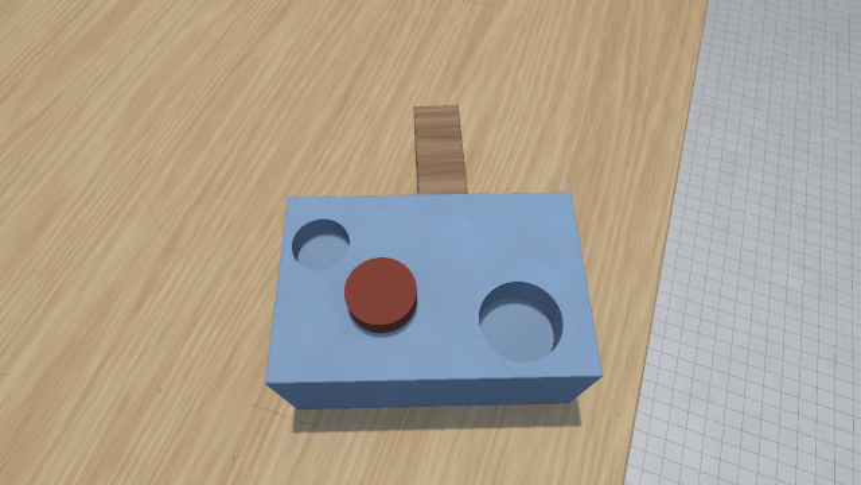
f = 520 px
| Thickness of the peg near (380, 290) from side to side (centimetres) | 4 |
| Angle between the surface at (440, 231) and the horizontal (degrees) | 0 |
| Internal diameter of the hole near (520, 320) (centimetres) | 4 |
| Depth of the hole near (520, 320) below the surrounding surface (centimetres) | 2 |
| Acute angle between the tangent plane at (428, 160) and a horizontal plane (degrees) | 0 |
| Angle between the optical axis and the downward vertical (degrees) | 27 |
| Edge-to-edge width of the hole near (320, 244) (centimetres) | 3 |
